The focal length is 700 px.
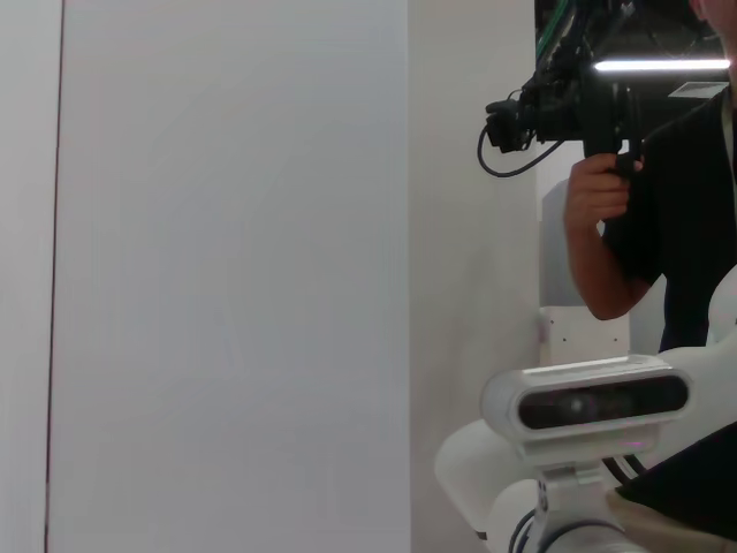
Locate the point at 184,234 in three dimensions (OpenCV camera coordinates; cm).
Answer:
(-19.7, -5.1, 78.8)

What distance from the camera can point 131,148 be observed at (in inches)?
31.37

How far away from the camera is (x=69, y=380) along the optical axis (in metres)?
0.77

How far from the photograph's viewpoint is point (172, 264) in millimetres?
785

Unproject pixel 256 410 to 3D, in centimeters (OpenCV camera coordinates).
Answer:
(-11.4, 14.3, 76.8)

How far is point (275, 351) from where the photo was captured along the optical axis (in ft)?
2.54

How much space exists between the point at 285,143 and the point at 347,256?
14.7 centimetres

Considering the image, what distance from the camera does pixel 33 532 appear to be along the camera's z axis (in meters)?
0.73

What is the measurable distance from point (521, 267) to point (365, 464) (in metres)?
0.94

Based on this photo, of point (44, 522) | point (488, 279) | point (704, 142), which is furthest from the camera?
point (488, 279)

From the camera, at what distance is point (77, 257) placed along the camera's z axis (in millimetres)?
785

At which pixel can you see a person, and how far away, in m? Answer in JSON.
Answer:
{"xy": [668, 219], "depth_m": 0.959}

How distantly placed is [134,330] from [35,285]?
11.0 cm

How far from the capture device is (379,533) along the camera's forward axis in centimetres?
75.4

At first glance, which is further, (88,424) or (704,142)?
(704,142)

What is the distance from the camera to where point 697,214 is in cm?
91.5

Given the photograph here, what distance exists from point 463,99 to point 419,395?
645mm

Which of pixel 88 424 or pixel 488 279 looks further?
pixel 488 279
